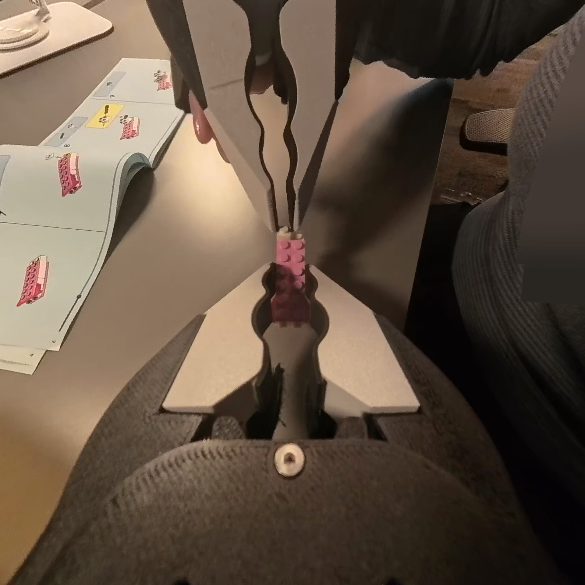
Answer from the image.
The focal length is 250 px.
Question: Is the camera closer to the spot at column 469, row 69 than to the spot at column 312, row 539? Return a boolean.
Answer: false

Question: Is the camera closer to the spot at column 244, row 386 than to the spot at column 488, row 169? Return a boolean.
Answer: true

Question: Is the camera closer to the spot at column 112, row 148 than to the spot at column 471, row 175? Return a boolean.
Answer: true

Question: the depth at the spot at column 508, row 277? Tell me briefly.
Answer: Roughly 7.1 inches.

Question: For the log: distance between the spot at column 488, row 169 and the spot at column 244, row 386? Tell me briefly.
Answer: Straight line: 60.5 inches.

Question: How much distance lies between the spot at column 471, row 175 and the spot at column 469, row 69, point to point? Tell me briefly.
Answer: 45.3 inches

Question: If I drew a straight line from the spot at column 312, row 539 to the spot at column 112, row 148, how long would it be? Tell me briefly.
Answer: roughly 13.0 inches

